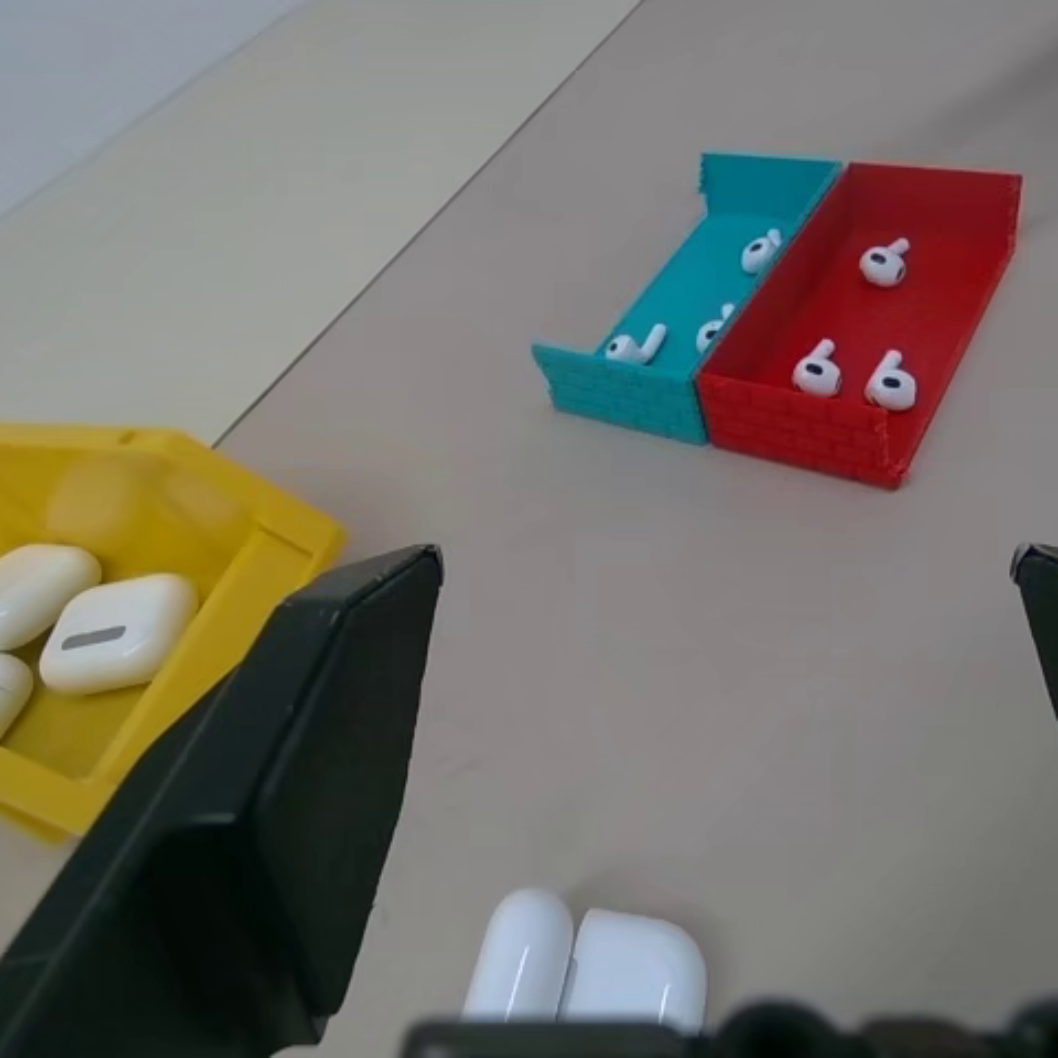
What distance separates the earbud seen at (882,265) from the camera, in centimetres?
Approximately 34.8 centimetres.
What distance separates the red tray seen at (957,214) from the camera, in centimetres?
Approximately 36.0 centimetres.
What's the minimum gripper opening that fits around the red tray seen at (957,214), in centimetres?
Around 8.0 centimetres, I'd say.
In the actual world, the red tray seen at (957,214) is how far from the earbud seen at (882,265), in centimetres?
My estimate is 4.5 centimetres.
